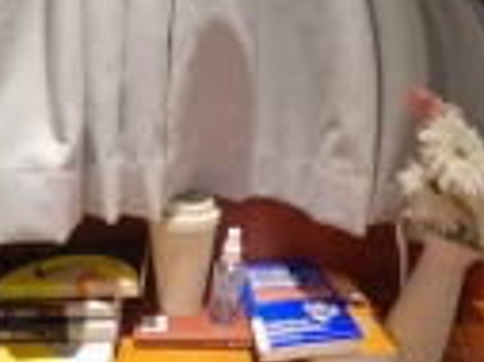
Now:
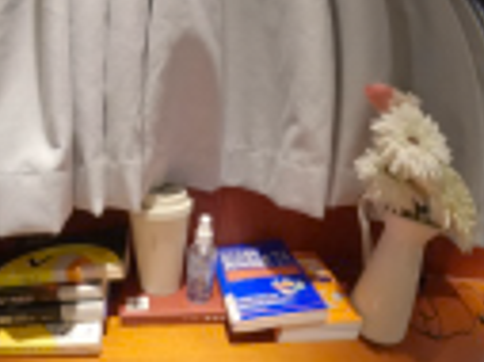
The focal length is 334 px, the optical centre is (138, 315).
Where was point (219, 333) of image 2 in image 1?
[244, 361]
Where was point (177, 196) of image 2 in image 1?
[203, 204]
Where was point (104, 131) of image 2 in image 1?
[121, 126]
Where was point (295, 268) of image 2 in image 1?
[328, 290]
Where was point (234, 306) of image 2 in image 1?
[262, 332]
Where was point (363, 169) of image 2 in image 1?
[409, 183]
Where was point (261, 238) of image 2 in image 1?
[290, 255]
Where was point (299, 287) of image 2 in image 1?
[333, 312]
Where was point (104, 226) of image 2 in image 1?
[118, 236]
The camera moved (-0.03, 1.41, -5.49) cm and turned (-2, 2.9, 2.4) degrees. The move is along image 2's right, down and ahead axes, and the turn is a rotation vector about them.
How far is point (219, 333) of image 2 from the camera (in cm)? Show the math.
Match in image 1: (244, 361)
Lens distortion: too large to triangulate
Depth by eye ≈ 49.1 cm
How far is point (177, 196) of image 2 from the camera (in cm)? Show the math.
Match in image 1: (203, 204)
Lens distortion: too large to triangulate
Depth by eye ≈ 43.6 cm
